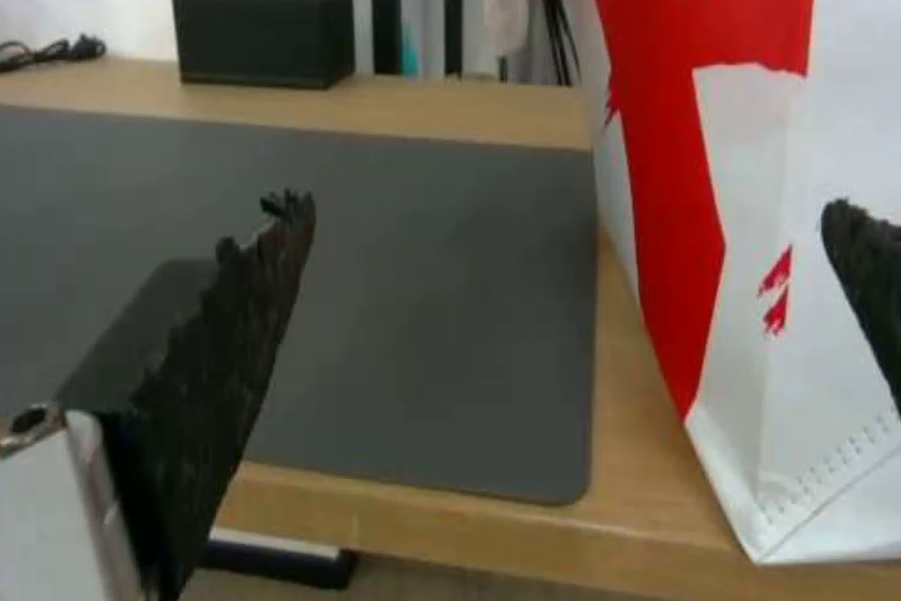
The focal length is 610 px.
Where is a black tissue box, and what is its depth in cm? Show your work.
Pixel: (247, 31)
Endpoints: (175, 30), (352, 37)
Size in the image = sqrt((352 - 175)^2 + (37 - 30)^2) = 177 px
Physical size ≈ 22.8 cm
Depth = focal length * physical size / size in the image = 610 * 22.8 / 177 = 78.6 cm
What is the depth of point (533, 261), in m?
0.433
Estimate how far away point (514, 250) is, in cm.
44.6
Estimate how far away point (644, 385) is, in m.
0.328
